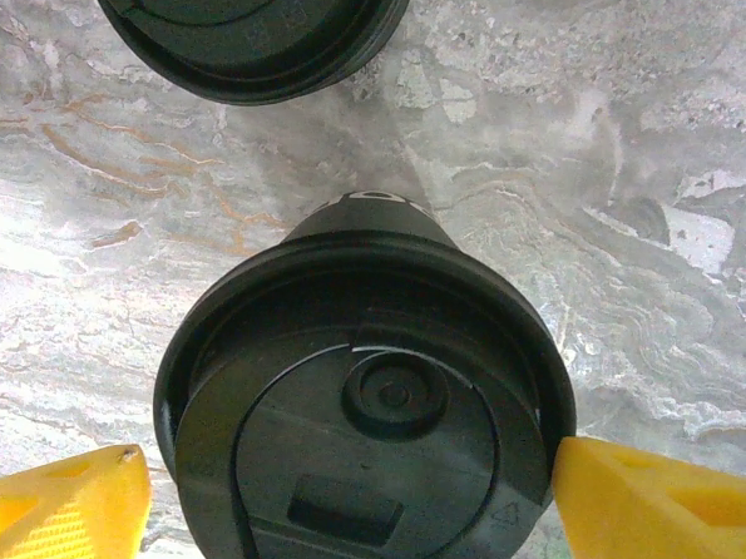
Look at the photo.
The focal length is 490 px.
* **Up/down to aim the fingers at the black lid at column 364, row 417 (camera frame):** Up.
